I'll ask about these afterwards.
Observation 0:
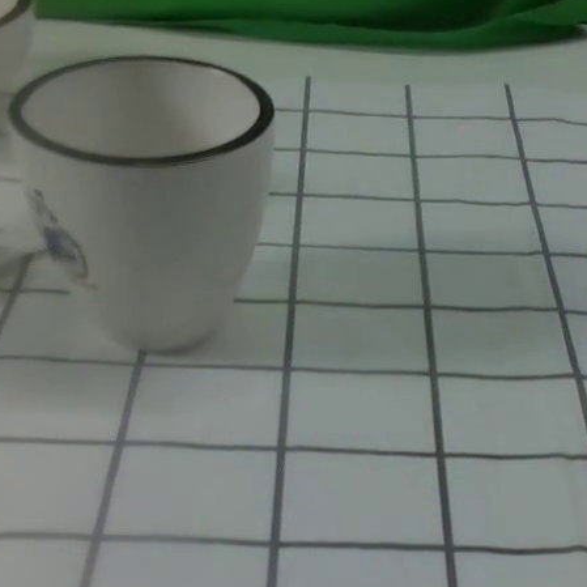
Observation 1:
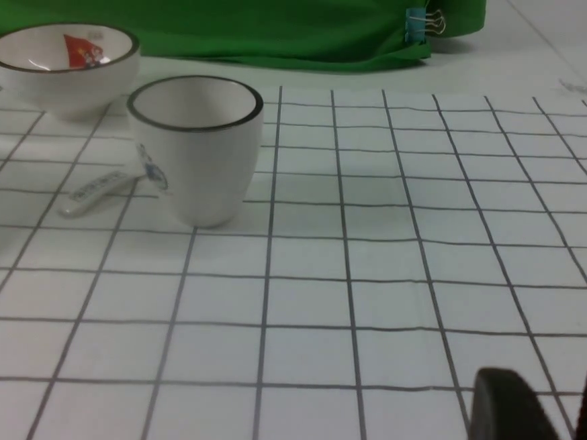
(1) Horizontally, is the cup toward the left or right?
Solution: left
